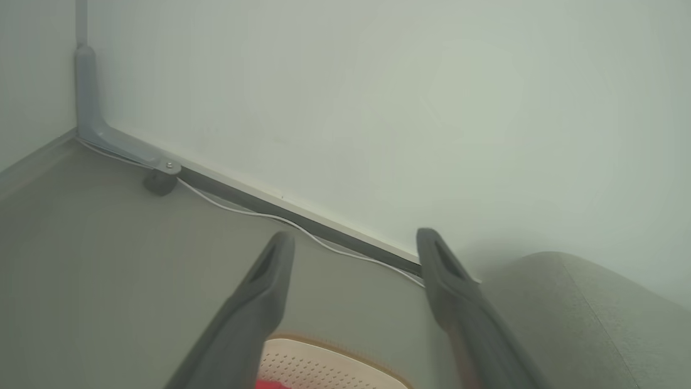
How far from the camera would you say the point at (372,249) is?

The depth is 33 in.

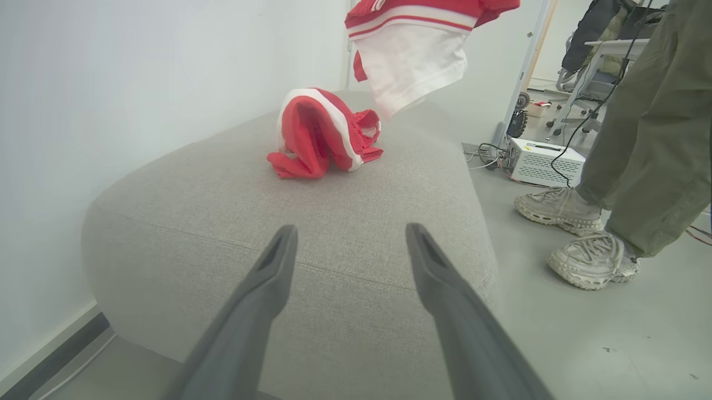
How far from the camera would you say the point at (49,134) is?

The depth is 14 in.

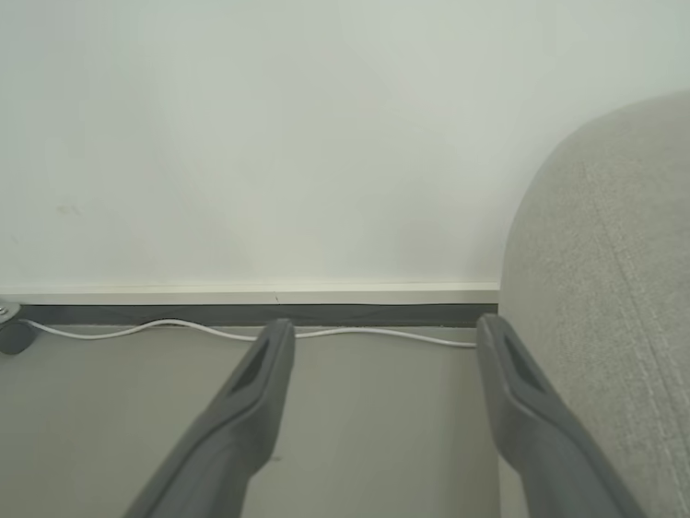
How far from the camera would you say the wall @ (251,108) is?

The depth is 18 in.

